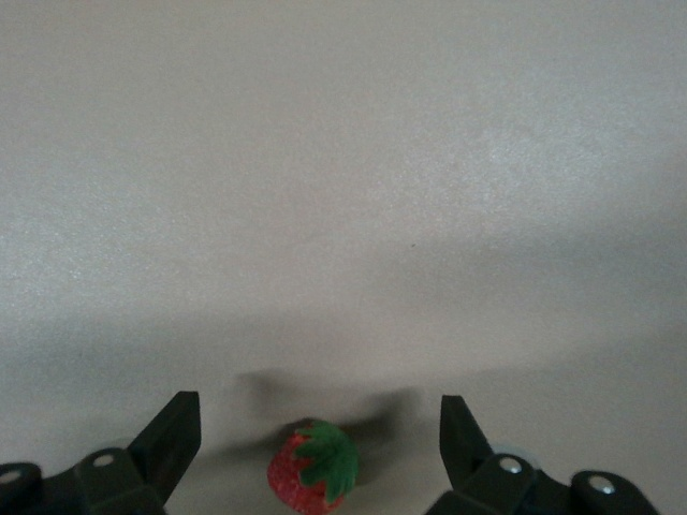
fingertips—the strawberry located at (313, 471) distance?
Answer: 2.3 centimeters.
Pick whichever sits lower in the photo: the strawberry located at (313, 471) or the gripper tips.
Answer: The strawberry located at (313, 471).
